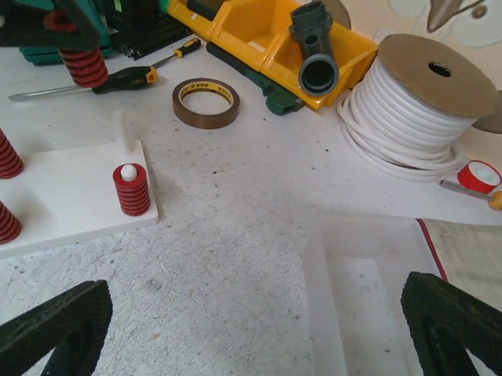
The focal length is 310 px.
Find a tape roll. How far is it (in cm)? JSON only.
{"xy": [199, 121], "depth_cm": 42.3}
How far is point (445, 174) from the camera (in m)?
0.451
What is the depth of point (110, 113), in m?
0.418
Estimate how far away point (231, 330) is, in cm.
27.5
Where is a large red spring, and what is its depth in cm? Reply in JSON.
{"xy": [129, 176], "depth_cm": 28.0}
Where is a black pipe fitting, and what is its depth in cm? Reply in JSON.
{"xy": [312, 21], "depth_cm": 44.2}
